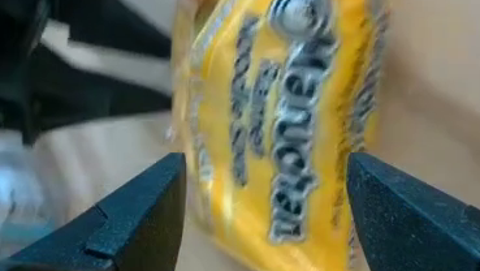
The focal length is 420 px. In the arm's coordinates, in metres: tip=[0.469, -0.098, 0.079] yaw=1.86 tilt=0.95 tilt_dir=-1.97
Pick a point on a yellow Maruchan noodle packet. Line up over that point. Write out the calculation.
Yellow Maruchan noodle packet: pixel (280, 119)
Spot straight below the gripper: (407, 179)
Gap right in the picture: about -0.021 m
Gap up in the picture: about 0.020 m
Picture right, in the arm's axes = (cos(yaw), sin(yaw)) = (cos(1.86), sin(1.86)) = (-0.285, 0.958)
Picture up, in the arm's axes = (-sin(yaw), cos(yaw)) = (-0.958, -0.285)
Move = gap right * picture right + gap up * picture up = -0.021 * (-0.285, 0.958) + 0.020 * (-0.958, -0.285) = (-0.013, -0.026) m
New position = tip + move = (0.469, -0.098) + (-0.013, -0.026) = (0.456, -0.124) m
Distance to move = sqrt((-0.013)^2 + (-0.026)^2) = 0.029 m
Lined up to begin with (within 0.02 m)? 0.029 >= 0.02, so no
